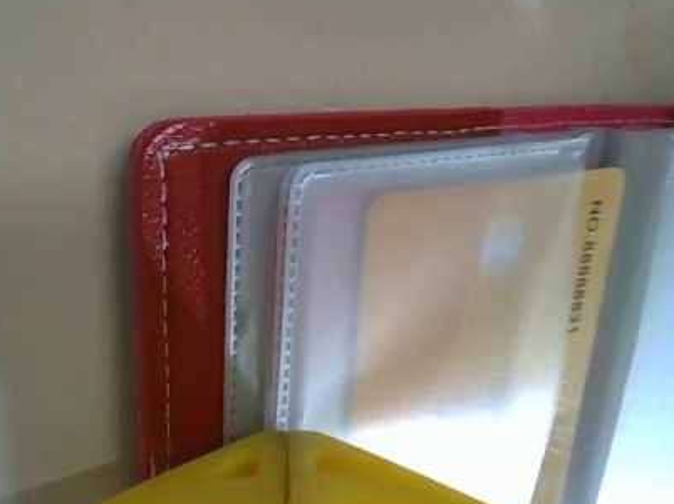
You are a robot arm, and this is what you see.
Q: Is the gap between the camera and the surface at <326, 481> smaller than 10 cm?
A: Yep
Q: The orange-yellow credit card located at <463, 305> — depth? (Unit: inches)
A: 4.3 in or so.
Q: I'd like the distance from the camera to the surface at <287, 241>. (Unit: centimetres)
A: It's roughly 8.7 cm from the lens.
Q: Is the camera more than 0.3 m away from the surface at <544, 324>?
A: Nope
